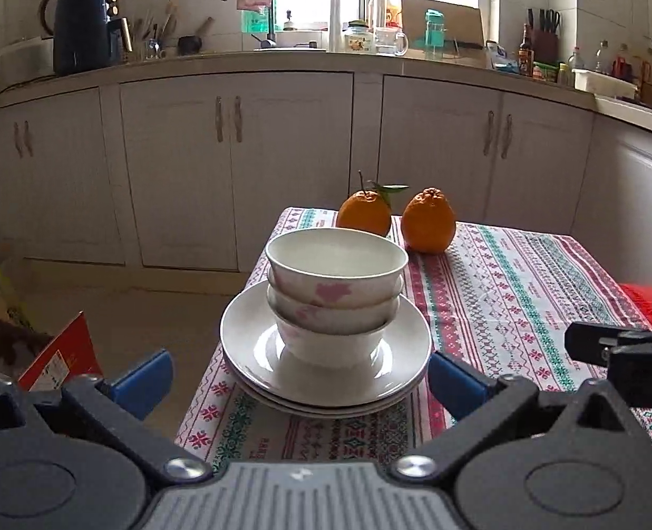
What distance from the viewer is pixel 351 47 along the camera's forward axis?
1.360 metres

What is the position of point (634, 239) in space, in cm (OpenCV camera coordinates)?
(91.6, -7.2, 89.5)

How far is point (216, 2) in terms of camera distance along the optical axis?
1.324 m

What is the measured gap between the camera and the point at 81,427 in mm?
76

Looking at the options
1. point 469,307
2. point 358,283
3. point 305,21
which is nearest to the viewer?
point 358,283

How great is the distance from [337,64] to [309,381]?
971 mm

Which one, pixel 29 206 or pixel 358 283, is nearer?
pixel 358 283

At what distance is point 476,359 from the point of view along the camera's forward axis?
0.368m

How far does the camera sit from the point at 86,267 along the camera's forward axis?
137.6 centimetres

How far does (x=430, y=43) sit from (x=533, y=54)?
1.643 ft

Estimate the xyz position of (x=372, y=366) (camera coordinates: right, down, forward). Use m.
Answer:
(0.040, 0.085, 0.321)

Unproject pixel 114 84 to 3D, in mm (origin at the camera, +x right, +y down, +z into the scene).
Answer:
(-675, -586, 1040)

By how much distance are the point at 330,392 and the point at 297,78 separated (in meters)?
1.001

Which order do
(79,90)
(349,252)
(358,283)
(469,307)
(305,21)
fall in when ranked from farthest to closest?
(305,21)
(79,90)
(469,307)
(349,252)
(358,283)

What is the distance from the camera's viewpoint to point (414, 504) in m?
0.048

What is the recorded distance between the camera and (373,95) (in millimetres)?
1078

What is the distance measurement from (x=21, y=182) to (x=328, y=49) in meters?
1.347

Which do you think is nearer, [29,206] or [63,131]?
[63,131]

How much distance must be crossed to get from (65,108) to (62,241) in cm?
54.8

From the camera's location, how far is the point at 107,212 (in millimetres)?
1270

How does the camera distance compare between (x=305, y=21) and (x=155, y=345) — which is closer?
(x=155, y=345)

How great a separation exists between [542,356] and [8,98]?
1.722 metres

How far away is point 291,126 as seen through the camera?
113.0 centimetres
